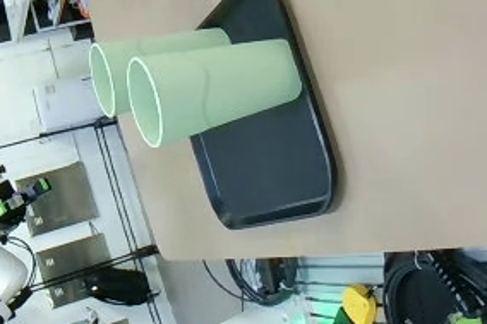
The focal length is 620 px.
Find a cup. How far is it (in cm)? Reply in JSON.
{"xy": [192, 91], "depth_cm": 55.0}
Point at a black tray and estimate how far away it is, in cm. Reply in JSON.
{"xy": [264, 163], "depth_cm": 73.8}
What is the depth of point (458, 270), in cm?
68.1
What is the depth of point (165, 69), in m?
0.543
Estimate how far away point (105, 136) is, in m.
4.519
